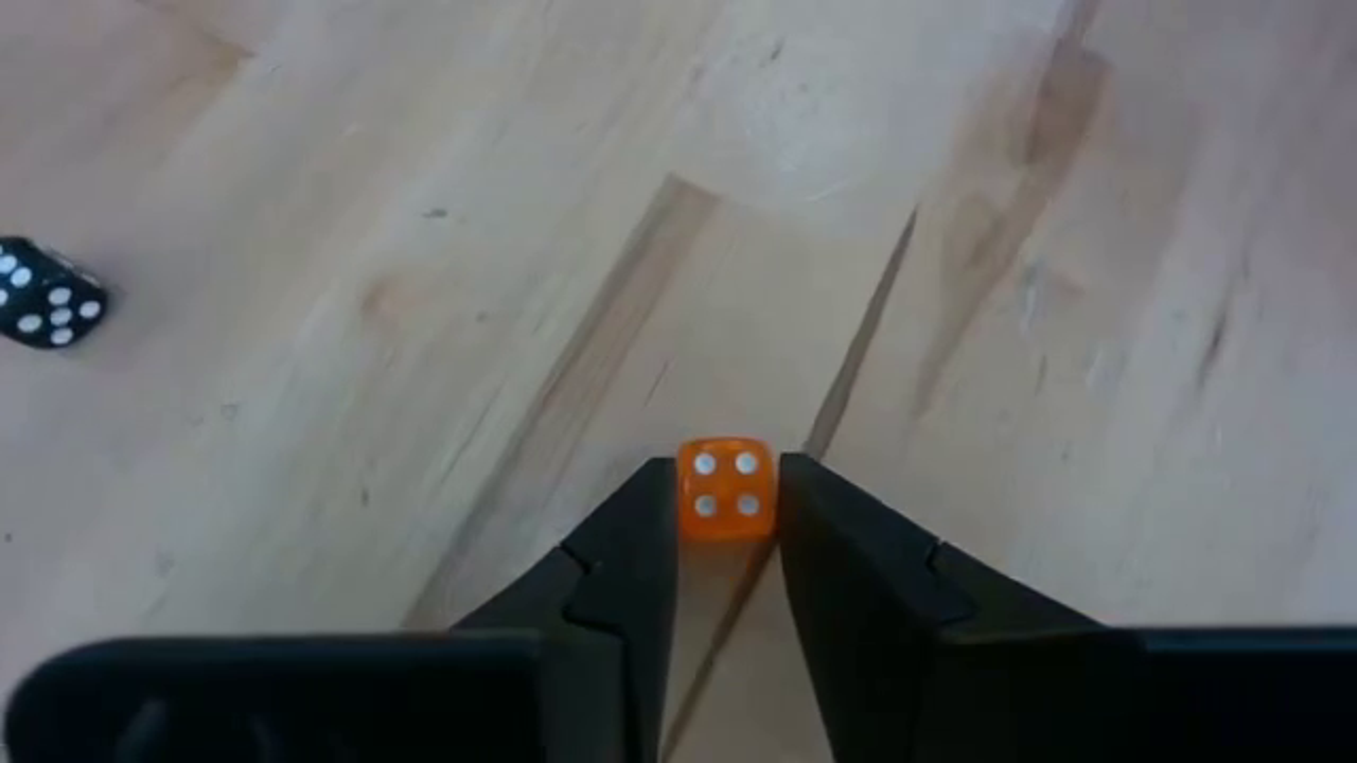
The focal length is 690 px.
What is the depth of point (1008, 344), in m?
0.119
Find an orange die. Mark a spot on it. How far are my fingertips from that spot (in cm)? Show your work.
Where the fingertips would meet: pixel (740, 494), depth ≈ 10.9 cm
Orange die: pixel (728, 465), depth ≈ 10.2 cm
Ahead = object depth − fingertip depth = 10.2 − 10.9 = -0.7 cm
Right of the fingertips ≈ -0.3 cm
Down from the fingertips ≈ -0.6 cm
Distance = √(ahead² + right² + down²) = √((-0.7)² + (-0.3)² + (-0.6)²) = 1.0 cm
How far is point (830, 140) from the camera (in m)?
0.130
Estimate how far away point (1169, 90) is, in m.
0.134
